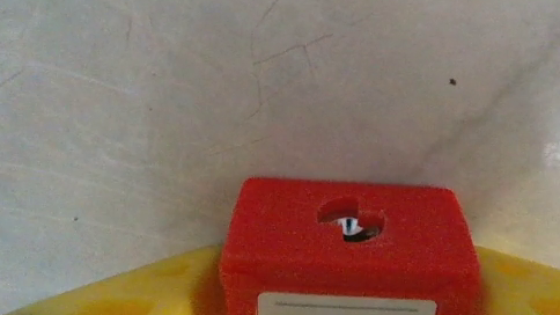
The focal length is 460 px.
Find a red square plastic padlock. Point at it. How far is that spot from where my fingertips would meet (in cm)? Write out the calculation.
Where the fingertips would meet: at (339, 269), depth ~ 9.3 cm
Red square plastic padlock: at (348, 276), depth ~ 6.6 cm
Ahead = object depth - fingertip depth = 6.6 - 9.3 = -2.7 cm
Right of the fingertips ~ 0.1 cm
Down from the fingertips ~ -0.9 cm
Straight-line distance = sqrt(ahead**2 + right**2 + down**2) = sqrt((-2.7)**2 + 0.1**2 + (-0.9)**2) = 2.8 cm
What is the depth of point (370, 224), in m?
0.076
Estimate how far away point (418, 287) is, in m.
0.067
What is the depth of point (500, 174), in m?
0.082
